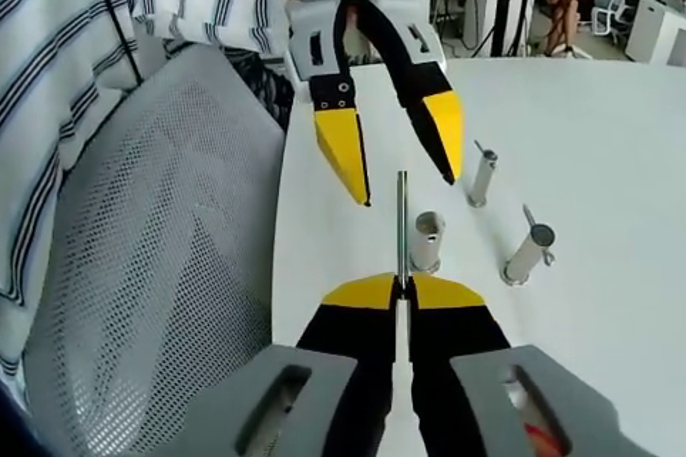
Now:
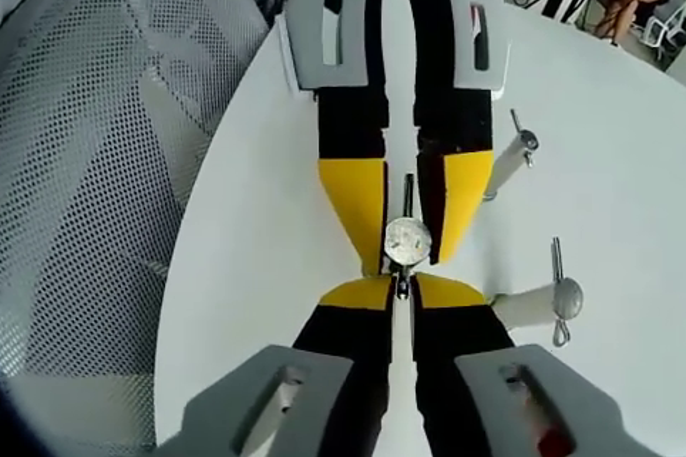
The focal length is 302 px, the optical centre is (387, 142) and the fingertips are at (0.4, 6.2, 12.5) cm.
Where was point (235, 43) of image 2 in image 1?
[265, 151]
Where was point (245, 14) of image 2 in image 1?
[264, 127]
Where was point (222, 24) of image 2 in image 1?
[251, 138]
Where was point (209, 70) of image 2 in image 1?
[252, 175]
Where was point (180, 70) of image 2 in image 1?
[232, 179]
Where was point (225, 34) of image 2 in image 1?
[256, 145]
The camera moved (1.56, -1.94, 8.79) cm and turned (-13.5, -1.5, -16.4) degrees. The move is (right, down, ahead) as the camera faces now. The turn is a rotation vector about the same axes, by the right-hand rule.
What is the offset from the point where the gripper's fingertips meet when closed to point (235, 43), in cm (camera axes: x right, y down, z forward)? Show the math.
Match in image 1: (265, 151)
Lens distortion: too large to triangulate
Estimated depth ≈ 23.7 cm
Right of the camera ≈ -13.8 cm
Down from the camera ≈ -8.9 cm
From the fingertips = (right, down, depth) - fingertips = (-13.8, -8.9, 23.7) - (0.4, 6.2, 12.5) = (-14.2, -15.1, 11.2) cm
Would closing now pinch that exact spot? no
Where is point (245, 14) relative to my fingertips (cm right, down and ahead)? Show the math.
Match in image 1: (264, 127)
Lens distortion: too large to triangulate
Estimated depth ≈ 24.4 cm
Right of the camera ≈ -13.5 cm
Down from the camera ≈ -12.0 cm
From the fingertips = (right, down, depth) - fingertips = (-13.5, -12.0, 24.4) - (0.4, 6.2, 12.5) = (-13.9, -18.2, 11.9) cm
Would closing now pinch that exact spot? no
